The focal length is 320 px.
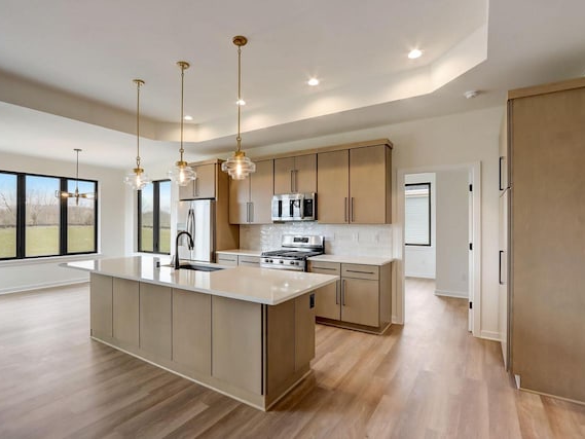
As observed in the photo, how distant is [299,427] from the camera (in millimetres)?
2117

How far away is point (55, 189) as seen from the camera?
6.57 m

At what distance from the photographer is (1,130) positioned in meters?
4.35

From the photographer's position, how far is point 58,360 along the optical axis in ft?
10.1

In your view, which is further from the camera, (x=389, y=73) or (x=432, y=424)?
(x=389, y=73)

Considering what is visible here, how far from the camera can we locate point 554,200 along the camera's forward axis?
8.11 feet

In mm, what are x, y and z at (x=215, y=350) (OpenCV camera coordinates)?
(-608, 1025, 2513)

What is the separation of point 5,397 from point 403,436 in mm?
2925

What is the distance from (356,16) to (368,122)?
1.86 metres

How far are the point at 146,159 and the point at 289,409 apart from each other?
18.9ft

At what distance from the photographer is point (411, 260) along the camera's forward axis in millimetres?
7701

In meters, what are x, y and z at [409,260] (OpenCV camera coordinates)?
(2.78, 0.98, 7.72)

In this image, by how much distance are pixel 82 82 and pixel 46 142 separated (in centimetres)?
223

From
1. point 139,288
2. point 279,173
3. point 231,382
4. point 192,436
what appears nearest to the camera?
point 192,436

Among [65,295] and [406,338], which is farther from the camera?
[65,295]

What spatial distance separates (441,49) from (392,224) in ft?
6.87

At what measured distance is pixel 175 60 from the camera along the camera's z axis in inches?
121

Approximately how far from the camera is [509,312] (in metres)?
2.68

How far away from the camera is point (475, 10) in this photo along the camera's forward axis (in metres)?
2.38

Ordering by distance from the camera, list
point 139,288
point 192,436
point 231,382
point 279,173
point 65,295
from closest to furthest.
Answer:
point 192,436 → point 231,382 → point 139,288 → point 279,173 → point 65,295

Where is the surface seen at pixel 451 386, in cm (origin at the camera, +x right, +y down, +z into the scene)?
(130, 136, 267)

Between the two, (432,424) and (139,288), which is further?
(139,288)

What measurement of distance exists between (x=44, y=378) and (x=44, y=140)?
383 cm
